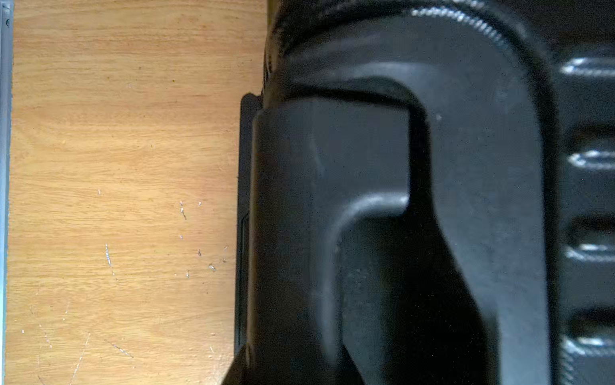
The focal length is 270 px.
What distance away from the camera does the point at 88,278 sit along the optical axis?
0.24 meters

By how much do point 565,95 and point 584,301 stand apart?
0.05 m

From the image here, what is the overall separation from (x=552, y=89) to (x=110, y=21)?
14.17 inches

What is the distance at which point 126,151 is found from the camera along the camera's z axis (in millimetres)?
257

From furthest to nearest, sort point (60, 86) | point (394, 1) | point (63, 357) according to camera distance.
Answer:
point (60, 86)
point (63, 357)
point (394, 1)

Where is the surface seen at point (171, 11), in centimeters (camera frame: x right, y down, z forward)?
(-14.5, -17.8, 27.6)

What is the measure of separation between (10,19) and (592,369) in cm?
48.2

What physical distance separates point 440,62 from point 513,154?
0.094 ft

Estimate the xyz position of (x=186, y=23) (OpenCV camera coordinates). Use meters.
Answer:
(-0.129, -0.166, 0.277)

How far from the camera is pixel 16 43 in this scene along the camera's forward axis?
0.25 m

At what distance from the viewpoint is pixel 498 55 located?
7.2 cm

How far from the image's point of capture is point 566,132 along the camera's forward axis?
7.5cm

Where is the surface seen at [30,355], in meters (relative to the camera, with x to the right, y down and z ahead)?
(-0.268, 0.148, 0.229)

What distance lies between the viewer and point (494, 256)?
0.07 metres

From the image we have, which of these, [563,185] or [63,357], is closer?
[563,185]

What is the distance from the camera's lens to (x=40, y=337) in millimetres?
231

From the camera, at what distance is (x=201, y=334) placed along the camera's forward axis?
9.89 inches

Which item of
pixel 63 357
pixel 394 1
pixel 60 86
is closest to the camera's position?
pixel 394 1

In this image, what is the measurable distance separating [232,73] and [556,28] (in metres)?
0.26

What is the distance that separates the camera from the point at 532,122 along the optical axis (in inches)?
2.93

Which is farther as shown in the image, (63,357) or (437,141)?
(63,357)

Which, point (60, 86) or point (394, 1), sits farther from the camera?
point (60, 86)

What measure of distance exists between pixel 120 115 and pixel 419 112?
29.5 centimetres
